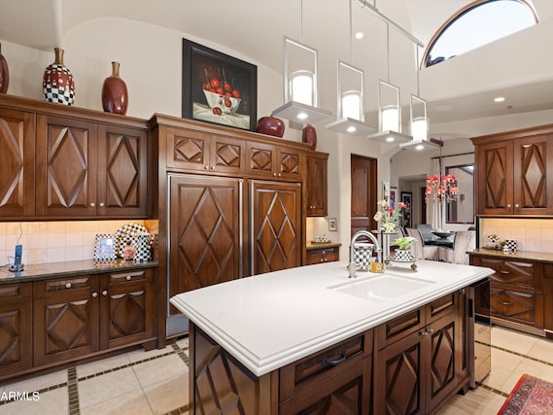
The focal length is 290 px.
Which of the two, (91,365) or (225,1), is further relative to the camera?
(225,1)

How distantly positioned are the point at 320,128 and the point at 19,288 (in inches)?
174

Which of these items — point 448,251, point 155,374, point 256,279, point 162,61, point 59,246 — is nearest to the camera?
point 256,279

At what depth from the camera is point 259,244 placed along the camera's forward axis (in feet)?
11.8

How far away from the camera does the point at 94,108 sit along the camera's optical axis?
3161 mm

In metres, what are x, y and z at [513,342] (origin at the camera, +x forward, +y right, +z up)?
(3.08, 2.57, -1.47)

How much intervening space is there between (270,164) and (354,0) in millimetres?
2025

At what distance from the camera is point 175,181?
3.02 m

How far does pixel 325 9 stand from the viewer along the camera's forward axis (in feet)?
10.9

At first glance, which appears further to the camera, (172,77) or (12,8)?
(172,77)

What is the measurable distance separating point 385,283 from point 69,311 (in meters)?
2.66

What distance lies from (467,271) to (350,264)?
39.1 inches

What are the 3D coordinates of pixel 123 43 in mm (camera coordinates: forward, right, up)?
(3327, -1748, 1884)

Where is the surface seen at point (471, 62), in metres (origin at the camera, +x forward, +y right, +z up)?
(3.46, 2.38, 1.76)

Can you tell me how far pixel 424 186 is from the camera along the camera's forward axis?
10323 millimetres

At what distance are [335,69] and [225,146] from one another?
2.22m

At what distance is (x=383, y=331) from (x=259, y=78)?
4054 mm

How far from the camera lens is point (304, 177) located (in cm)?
411

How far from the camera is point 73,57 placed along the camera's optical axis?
304cm

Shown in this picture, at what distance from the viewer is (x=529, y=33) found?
3.05 meters

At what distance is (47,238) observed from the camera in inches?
114

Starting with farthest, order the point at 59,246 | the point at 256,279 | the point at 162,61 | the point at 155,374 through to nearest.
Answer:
the point at 162,61 > the point at 59,246 > the point at 155,374 > the point at 256,279

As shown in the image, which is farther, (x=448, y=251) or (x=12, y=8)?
(x=448, y=251)
